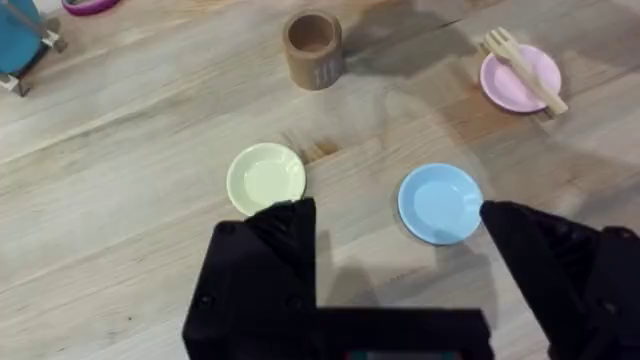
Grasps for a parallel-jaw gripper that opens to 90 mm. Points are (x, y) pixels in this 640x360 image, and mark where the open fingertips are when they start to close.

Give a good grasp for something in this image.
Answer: [[474, 67], [562, 84]]

